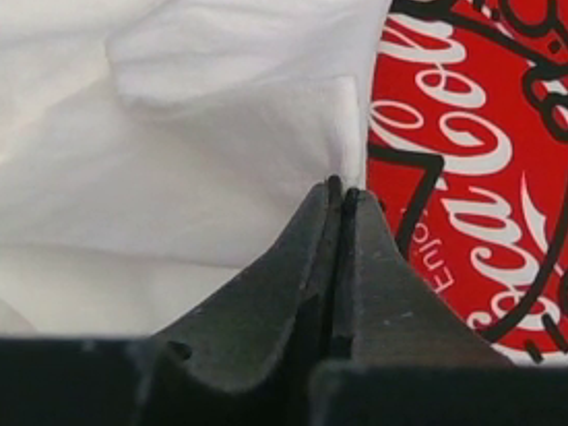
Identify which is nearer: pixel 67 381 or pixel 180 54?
pixel 67 381

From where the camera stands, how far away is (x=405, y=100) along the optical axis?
38.1 centimetres

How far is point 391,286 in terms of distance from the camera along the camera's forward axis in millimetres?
98

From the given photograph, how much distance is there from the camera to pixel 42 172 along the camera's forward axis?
0.978 ft

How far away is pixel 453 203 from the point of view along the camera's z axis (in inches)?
15.02

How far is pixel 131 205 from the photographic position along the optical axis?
290mm

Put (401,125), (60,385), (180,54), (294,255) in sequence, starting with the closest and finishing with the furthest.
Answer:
(60,385) < (294,255) < (180,54) < (401,125)

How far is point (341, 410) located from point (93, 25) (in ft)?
1.024

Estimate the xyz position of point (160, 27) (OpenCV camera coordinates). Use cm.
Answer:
(-4.4, -6.6, 28.8)

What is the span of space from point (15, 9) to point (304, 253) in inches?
9.82

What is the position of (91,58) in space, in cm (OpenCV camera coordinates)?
(-7.4, -6.0, 31.9)

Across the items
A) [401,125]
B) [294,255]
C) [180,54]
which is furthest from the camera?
[401,125]

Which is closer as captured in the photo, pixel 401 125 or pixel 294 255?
pixel 294 255

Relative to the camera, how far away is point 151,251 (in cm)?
30.0

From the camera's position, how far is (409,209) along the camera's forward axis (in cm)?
37.2

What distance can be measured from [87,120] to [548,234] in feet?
0.760

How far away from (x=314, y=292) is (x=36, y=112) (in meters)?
0.238

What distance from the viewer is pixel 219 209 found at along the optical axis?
269 mm

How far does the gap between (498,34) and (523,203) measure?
89 mm

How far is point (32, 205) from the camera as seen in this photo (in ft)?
0.982

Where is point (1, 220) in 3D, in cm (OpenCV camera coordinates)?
(-9.9, 0.2, 30.1)

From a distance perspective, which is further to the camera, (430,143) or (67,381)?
(430,143)

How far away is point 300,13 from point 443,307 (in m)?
0.231
